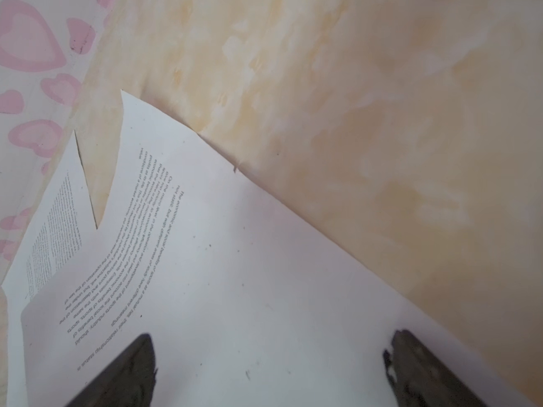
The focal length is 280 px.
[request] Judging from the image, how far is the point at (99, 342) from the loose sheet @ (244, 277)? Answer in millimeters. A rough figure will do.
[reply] 169
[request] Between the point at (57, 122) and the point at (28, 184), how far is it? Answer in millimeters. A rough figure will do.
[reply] 111
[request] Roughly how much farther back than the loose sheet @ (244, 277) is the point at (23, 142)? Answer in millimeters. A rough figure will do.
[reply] 219
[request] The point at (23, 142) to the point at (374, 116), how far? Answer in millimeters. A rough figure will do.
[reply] 448
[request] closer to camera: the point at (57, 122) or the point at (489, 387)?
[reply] point at (489, 387)
